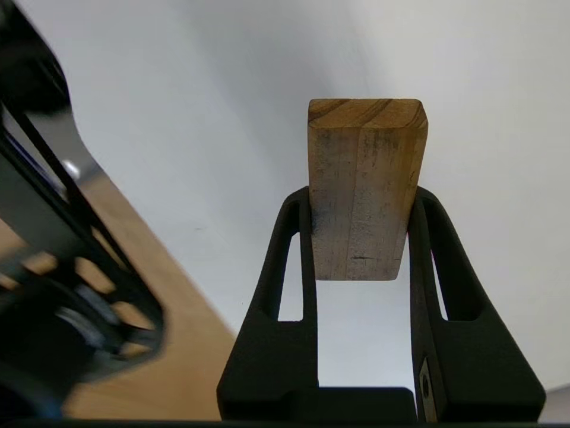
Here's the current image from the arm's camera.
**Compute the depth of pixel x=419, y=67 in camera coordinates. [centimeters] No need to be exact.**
Looks like 26 centimeters.

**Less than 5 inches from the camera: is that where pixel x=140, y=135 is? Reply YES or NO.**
NO

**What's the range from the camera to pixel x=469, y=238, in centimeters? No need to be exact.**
It's 32 centimeters away.

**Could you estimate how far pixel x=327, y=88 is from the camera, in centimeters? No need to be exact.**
Approximately 28 centimeters.

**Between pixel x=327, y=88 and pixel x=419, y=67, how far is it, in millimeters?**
Somewhere around 67 millimeters.

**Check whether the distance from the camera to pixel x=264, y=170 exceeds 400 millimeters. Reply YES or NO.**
NO

